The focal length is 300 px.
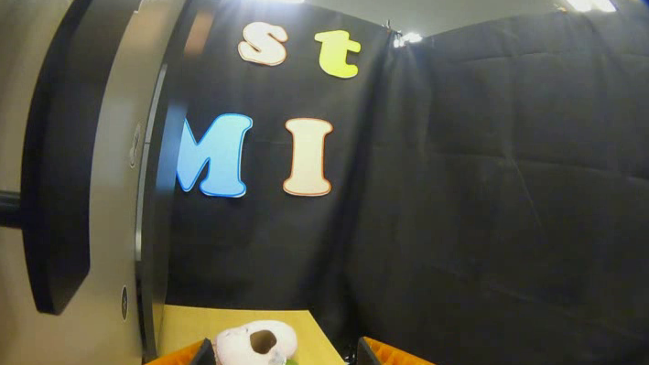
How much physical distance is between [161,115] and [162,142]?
3.9 centimetres

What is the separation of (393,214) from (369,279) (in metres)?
0.26

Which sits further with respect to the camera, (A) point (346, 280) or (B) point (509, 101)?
(A) point (346, 280)

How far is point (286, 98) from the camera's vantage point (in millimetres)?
969

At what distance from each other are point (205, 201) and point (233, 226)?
120 millimetres

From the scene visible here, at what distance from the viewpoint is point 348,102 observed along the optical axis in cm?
107.3

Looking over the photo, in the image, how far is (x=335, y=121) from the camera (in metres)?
1.03

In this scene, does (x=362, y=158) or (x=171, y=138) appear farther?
(x=362, y=158)

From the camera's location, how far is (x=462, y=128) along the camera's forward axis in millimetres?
823

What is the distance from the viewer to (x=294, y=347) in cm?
49.9

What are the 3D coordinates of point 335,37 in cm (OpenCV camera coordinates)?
(6.8, -71.0, 112.3)

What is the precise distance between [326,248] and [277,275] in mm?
198

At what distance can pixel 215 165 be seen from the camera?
0.81 m

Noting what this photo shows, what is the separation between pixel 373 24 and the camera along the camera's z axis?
3.972 feet

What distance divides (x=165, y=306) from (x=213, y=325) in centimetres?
14.7

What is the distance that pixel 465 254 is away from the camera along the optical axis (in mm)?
716

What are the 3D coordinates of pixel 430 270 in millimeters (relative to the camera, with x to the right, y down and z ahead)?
(316, 278, 778)

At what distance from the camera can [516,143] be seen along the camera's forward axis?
26.79 inches

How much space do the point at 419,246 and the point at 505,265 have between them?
280 millimetres

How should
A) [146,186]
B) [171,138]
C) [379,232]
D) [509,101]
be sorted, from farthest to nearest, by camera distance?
[379,232] → [509,101] → [171,138] → [146,186]

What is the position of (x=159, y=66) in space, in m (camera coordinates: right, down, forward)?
(-0.194, -0.171, 0.293)

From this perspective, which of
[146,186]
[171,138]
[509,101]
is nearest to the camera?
[146,186]

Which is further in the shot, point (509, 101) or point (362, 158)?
point (362, 158)
